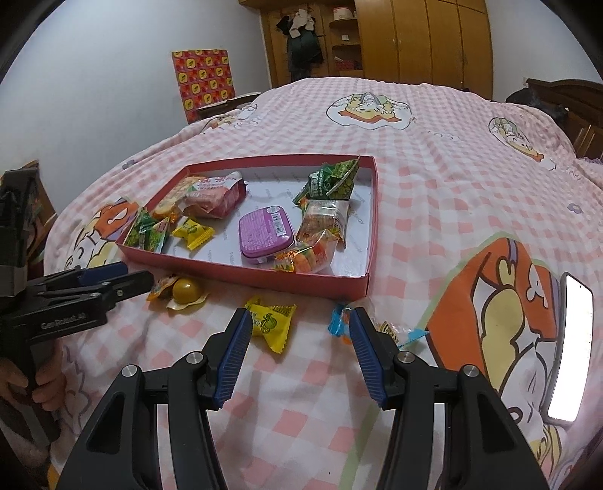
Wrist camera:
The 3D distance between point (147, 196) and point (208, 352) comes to 369 millimetres.
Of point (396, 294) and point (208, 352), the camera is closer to point (208, 352).
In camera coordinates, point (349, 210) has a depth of 228 millimetres.
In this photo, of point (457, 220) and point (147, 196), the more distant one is point (147, 196).
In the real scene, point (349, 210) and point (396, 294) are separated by 103 millimetres, point to point.
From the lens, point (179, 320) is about 170 millimetres away.
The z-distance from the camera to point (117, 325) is 168 millimetres.
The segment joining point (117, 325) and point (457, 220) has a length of 356 millimetres.
